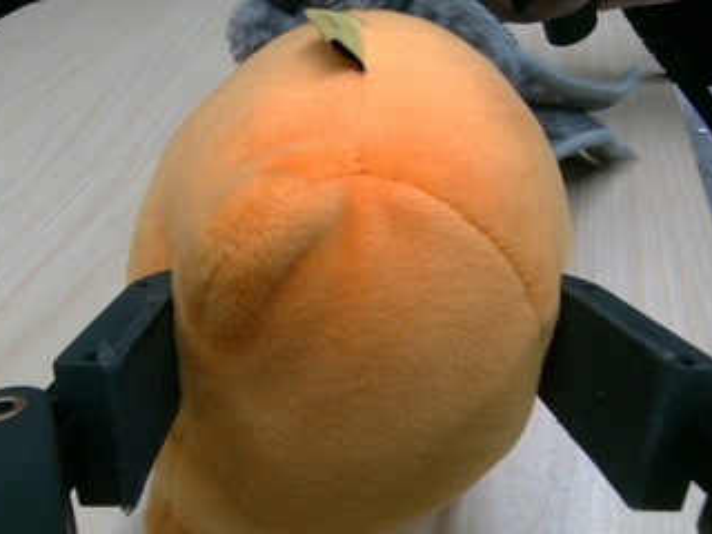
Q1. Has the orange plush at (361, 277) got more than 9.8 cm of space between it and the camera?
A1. no

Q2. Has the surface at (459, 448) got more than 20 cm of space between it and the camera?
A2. no

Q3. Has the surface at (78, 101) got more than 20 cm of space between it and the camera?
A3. yes

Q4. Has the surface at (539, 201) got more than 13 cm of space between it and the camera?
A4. no

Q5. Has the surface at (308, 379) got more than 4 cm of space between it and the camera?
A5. yes

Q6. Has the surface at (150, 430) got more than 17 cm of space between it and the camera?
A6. no

